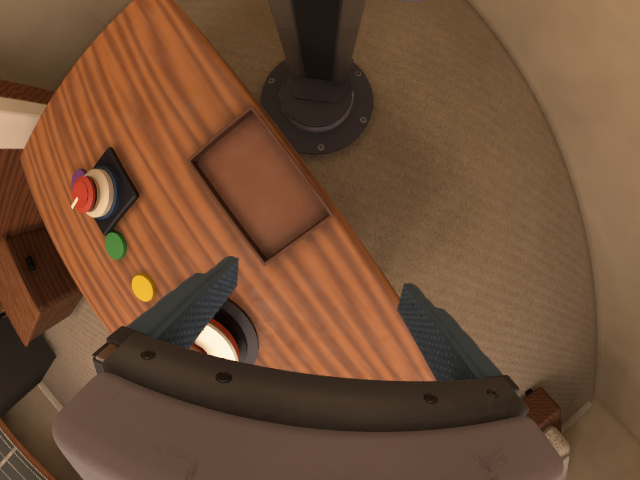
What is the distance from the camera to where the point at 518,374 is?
4.575 ft

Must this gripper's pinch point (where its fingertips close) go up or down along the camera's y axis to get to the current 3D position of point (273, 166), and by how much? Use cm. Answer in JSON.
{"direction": "up", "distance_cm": 15.2}

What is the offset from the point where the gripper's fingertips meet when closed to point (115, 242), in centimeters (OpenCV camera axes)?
(-41.1, -3.0, 23.4)

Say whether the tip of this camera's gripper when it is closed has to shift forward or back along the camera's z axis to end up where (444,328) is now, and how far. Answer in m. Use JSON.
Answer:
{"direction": "back", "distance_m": 0.072}

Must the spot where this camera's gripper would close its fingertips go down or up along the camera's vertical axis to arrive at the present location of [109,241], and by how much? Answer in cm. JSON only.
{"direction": "up", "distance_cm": 3.2}

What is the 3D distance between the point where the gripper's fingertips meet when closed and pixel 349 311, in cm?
28.9

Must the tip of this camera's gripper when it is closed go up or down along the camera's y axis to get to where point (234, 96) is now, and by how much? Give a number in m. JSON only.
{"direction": "up", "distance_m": 0.275}

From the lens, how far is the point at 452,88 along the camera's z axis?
1.05 meters

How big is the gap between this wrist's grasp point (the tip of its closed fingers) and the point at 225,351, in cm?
30.7

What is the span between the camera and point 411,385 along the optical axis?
0.232 feet

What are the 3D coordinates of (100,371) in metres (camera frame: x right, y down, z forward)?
(-0.075, 0.045, 0.064)

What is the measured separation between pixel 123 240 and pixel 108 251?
52mm

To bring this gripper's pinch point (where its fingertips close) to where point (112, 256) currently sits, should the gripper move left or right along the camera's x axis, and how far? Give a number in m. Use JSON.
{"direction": "left", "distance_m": 0.427}

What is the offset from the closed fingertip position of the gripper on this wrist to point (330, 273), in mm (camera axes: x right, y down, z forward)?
(18, 22, 253)

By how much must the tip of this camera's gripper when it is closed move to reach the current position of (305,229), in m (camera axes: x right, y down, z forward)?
(-0.024, -0.052, 0.234)

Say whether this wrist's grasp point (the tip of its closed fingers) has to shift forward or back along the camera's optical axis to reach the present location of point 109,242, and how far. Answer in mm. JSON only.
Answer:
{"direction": "forward", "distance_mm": 234}

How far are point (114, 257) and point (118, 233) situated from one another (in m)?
0.05

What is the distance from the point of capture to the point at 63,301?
1.02 m

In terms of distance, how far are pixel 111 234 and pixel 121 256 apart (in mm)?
50

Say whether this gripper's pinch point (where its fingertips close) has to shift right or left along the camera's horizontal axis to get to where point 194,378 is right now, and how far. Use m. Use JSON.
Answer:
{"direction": "left", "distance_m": 0.033}
